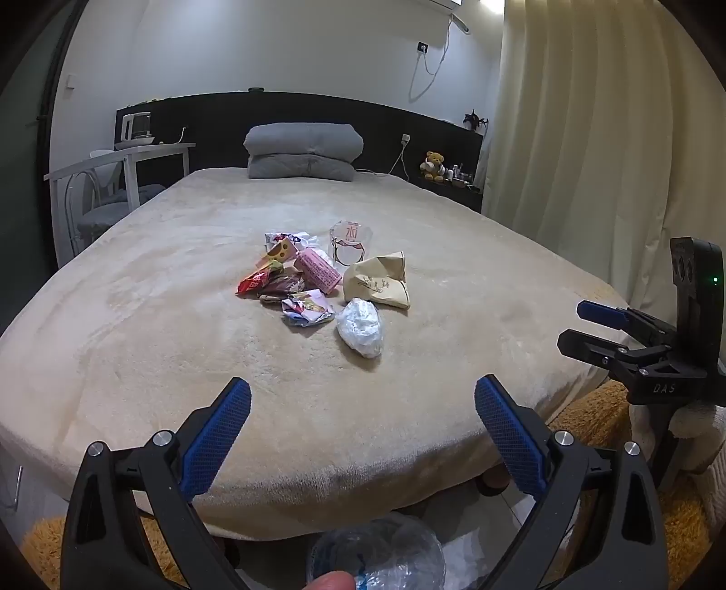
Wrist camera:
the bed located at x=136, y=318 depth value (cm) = 23.6
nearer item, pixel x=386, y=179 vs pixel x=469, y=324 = pixel x=469, y=324
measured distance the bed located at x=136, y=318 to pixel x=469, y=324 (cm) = 41.7
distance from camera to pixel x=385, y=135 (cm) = 186.2
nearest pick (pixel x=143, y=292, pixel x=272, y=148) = pixel x=143, y=292
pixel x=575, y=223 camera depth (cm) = 117.9
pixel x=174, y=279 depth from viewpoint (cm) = 32.8
